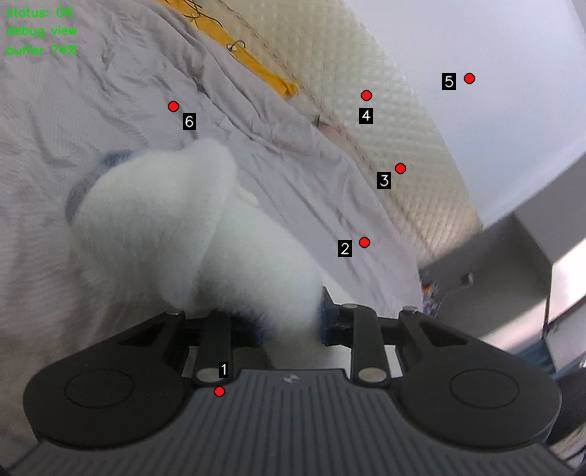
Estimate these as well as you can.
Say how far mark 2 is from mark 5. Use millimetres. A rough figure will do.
about 988 mm
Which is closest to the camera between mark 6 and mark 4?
mark 6
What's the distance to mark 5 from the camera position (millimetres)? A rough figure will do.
about 1000 mm
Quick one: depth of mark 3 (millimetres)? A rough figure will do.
about 1200 mm
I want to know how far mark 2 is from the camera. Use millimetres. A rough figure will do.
about 968 mm
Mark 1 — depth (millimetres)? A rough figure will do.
about 56 mm
